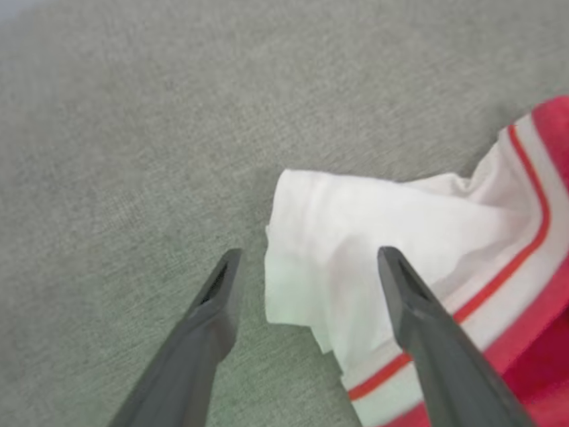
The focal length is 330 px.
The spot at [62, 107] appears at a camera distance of 164 millimeters.
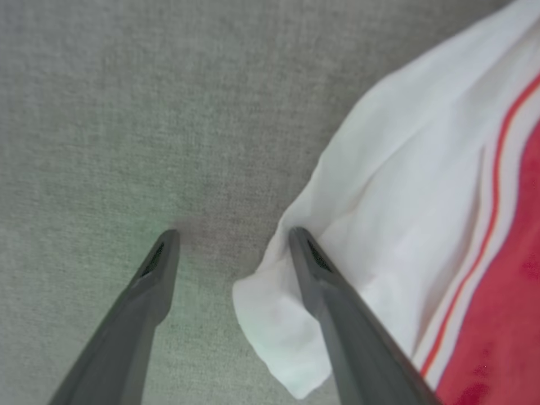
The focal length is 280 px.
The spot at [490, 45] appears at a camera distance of 84 millimeters.
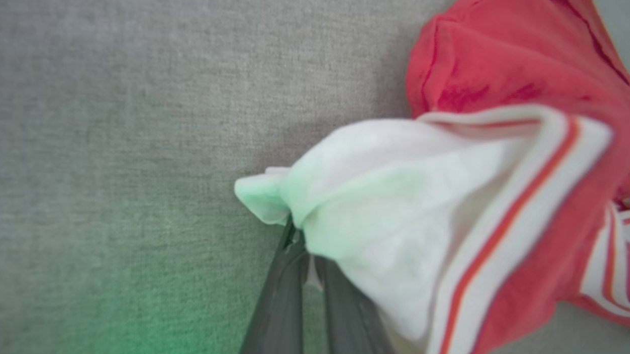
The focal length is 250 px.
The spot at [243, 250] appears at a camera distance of 92 millimeters.
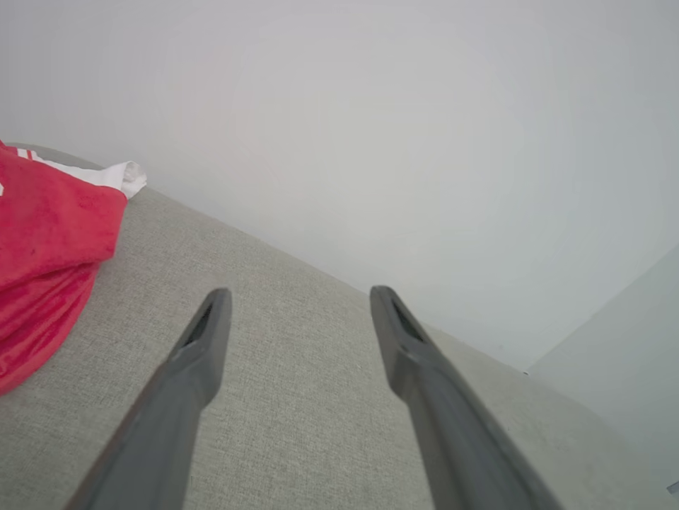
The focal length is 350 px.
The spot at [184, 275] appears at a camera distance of 312 millimeters.
